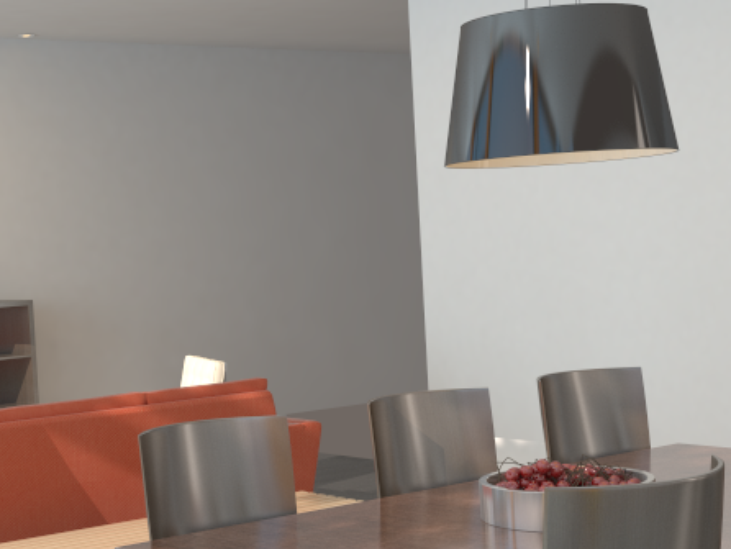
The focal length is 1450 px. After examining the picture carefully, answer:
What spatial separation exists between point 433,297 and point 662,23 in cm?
219

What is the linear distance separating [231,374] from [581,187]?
5.00m

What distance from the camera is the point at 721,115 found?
7220 mm

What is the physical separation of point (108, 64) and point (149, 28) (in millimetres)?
697

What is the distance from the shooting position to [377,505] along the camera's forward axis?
13.0ft

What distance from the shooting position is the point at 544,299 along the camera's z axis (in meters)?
8.13

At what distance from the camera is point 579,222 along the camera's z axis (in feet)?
26.0

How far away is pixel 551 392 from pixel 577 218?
3.27m

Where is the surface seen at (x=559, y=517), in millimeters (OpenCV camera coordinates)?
(341, 431, 2634)

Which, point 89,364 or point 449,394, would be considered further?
point 89,364

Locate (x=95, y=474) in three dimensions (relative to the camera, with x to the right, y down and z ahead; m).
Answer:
(-1.10, 0.82, 5.84)

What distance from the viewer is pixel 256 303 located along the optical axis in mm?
12354

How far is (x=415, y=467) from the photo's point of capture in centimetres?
436

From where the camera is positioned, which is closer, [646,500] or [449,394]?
[646,500]

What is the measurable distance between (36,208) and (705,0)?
5637 mm

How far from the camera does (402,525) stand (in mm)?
3661

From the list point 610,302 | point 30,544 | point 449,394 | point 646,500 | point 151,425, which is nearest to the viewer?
point 646,500

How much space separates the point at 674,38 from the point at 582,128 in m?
4.18

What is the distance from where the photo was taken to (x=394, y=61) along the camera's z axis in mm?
13428

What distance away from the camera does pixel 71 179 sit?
1120 centimetres

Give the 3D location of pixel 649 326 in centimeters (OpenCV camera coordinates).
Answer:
(143, 27, 760)

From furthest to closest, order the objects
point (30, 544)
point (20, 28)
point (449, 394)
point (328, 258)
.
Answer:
point (328, 258) > point (20, 28) > point (30, 544) > point (449, 394)

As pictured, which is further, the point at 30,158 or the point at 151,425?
the point at 30,158
